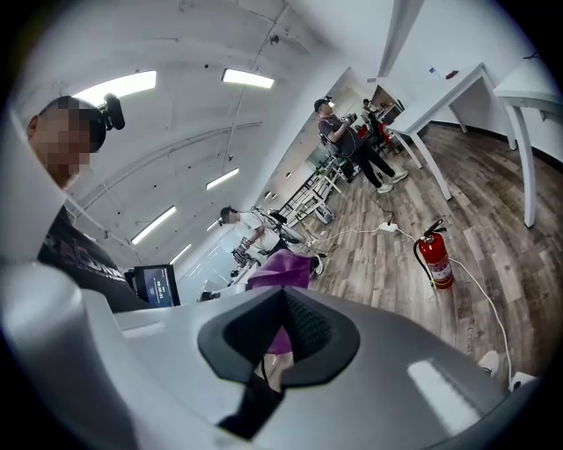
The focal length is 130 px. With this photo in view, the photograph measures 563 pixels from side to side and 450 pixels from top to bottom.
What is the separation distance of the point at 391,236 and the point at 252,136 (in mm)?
4688

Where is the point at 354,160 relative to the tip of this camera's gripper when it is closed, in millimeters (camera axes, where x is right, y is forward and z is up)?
(1033, 1619, 967)

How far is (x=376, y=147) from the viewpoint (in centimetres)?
304.9

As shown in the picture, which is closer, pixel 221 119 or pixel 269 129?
pixel 221 119

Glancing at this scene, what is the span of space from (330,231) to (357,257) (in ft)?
3.789

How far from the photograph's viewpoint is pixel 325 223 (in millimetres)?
2957

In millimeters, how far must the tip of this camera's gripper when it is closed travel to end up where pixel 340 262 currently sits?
1682

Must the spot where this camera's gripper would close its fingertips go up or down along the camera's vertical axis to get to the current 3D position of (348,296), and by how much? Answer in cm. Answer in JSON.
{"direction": "down", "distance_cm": 64.0}

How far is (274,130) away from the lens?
3712mm

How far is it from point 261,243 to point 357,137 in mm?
1903

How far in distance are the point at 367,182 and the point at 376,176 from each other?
79.4 centimetres

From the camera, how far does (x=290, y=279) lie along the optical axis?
0.581ft

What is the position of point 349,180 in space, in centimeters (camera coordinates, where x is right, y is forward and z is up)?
(203.5, 386.6, 132.1)

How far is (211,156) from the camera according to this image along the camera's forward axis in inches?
134.68

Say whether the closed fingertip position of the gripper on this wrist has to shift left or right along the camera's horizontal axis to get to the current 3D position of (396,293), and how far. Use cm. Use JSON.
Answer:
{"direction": "right", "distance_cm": 80.4}

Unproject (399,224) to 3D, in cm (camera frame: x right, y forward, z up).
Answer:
(118.6, 112.8, -2.4)

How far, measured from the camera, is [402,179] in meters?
1.542

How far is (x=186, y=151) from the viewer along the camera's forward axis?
99.38 inches

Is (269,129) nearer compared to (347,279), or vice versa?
(347,279)

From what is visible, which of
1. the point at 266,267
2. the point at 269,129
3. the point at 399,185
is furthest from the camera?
the point at 269,129

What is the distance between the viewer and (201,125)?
2188 mm

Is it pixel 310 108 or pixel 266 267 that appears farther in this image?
pixel 310 108

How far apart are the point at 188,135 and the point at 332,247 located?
3524mm

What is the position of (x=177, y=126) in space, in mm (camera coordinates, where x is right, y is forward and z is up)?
(-2001, 1727, 1786)

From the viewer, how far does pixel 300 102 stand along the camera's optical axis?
9.385ft

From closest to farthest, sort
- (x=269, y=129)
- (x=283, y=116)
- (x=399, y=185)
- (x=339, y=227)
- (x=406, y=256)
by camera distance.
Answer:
1. (x=406, y=256)
2. (x=399, y=185)
3. (x=339, y=227)
4. (x=283, y=116)
5. (x=269, y=129)

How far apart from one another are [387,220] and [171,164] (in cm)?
420.4
